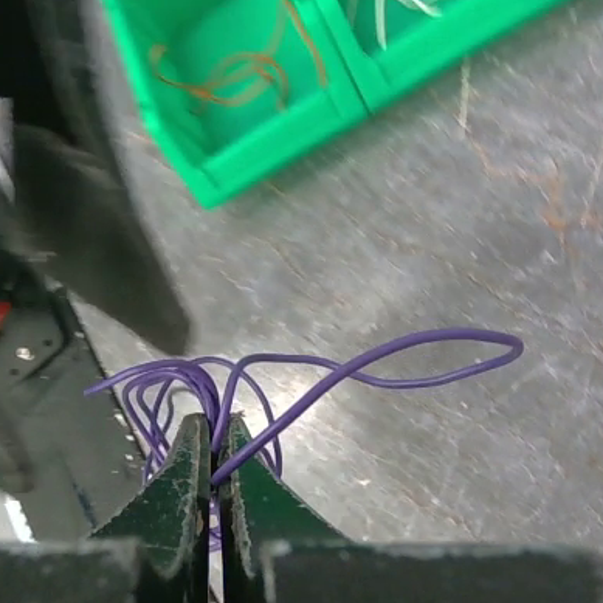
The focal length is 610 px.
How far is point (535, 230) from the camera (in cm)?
34.1
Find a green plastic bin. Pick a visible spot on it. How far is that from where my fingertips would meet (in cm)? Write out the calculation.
Where the fingertips would meet: at (214, 430), depth ≈ 14.9 cm
Green plastic bin: at (234, 20), depth ≈ 44.9 cm
Ahead = object depth − fingertip depth = 44.9 − 14.9 = 30.0 cm
Right of the fingertips ≈ 1.1 cm
Down from the fingertips ≈ -26.8 cm
Distance = √(ahead² + right² + down²) = √(30.0² + 1.1² + (-26.8)²) = 40.2 cm
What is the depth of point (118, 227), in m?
0.171
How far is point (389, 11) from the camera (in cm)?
39.2
